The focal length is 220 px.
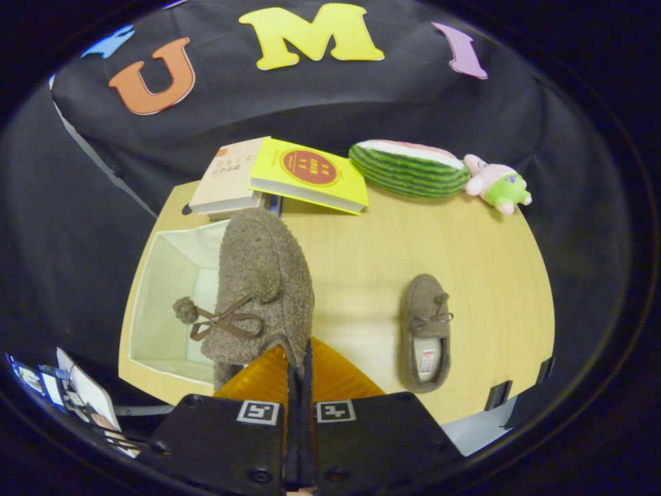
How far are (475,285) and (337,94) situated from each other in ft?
2.135

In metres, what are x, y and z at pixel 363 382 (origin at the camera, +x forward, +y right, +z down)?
(0.088, 0.019, 0.074)

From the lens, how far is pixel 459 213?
1.652ft

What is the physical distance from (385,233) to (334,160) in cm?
24.7

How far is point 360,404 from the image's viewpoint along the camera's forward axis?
6.3 centimetres

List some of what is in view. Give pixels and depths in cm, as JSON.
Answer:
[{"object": "watermelon-slice plush", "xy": [407, 168], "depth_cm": 43.2}, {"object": "open storage box", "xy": [164, 302], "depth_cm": 31.7}, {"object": "wooden table", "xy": [470, 276], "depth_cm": 40.1}, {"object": "fuzzy brown slipper", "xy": [261, 282], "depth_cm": 13.7}]

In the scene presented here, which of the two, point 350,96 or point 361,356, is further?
point 350,96

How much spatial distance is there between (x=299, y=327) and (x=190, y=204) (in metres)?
0.445

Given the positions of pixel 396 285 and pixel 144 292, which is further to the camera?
pixel 396 285

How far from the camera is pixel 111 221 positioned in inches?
22.94

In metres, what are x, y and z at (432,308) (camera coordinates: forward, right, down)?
(0.315, 0.166, 0.107)

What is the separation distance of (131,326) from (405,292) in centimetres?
48.0

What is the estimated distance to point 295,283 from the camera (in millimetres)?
145

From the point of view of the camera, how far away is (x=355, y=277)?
1.422 ft

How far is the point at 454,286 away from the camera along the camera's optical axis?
0.393 m

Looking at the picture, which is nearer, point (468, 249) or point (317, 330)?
point (317, 330)

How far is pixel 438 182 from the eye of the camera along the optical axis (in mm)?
432

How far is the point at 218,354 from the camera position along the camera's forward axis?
0.375ft
